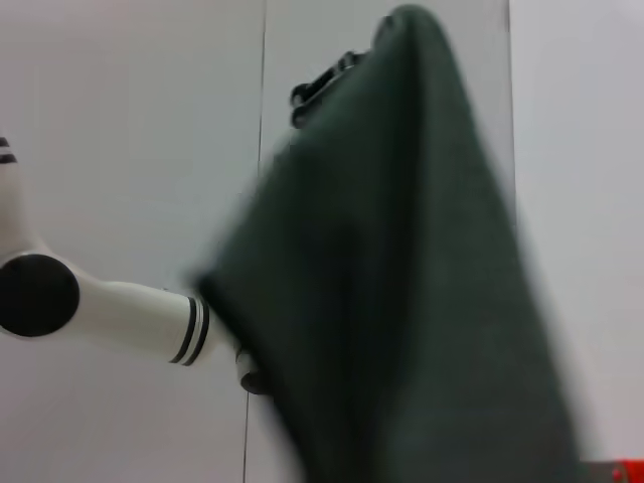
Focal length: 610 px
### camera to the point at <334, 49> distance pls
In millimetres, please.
897

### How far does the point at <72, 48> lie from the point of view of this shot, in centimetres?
77.5

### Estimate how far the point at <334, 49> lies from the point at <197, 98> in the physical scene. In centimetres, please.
21.8

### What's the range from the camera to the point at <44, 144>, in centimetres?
74.9

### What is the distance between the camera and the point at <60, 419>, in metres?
0.714

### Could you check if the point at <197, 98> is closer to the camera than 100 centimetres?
yep

